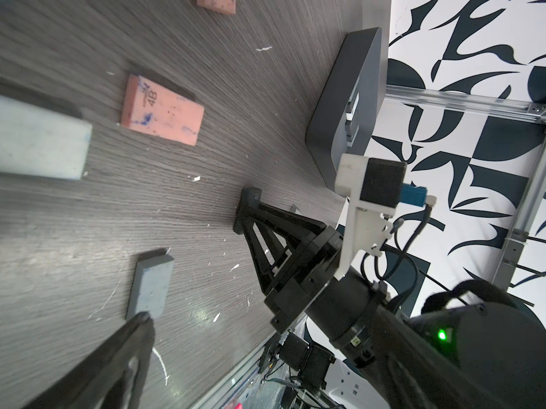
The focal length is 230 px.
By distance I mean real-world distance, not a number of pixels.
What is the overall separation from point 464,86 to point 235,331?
0.924 m

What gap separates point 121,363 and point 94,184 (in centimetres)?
8.0

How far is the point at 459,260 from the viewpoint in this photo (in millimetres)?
750

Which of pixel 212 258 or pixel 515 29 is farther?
pixel 515 29

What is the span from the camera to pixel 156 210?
0.486ft

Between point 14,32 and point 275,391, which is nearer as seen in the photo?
point 14,32

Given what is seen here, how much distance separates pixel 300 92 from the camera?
263 mm

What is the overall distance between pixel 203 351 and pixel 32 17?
11.76 inches

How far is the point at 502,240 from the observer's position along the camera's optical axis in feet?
2.356

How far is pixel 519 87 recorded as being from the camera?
0.696m

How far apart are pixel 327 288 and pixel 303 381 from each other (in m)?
0.451

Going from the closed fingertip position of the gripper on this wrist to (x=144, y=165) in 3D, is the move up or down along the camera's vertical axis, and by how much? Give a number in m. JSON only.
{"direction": "up", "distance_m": 0.069}

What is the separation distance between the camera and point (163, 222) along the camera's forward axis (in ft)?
0.513

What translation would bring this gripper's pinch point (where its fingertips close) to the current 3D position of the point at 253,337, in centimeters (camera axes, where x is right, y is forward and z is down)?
(-3.1, 31.9, 17.6)

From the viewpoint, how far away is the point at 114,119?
0.108 metres

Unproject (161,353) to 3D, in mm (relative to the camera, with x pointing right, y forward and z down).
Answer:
(-101, 204, 126)

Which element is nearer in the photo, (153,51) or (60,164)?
(60,164)

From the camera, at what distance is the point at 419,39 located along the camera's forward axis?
0.631 metres

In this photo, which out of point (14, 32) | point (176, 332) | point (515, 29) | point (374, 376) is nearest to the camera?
point (14, 32)

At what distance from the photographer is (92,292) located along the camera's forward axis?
12.8 centimetres

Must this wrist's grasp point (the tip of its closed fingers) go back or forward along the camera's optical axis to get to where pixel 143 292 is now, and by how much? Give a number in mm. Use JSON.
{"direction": "forward", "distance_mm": 54}

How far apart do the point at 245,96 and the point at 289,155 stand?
0.390ft

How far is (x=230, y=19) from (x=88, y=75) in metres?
0.099

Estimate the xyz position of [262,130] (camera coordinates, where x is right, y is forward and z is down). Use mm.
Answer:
(-11, 224, -70)

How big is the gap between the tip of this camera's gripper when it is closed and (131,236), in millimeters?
97

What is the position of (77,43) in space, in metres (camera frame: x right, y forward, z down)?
(-0.081, 0.087, -0.062)

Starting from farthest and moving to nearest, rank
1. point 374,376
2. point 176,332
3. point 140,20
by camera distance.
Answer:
point 176,332 > point 374,376 > point 140,20
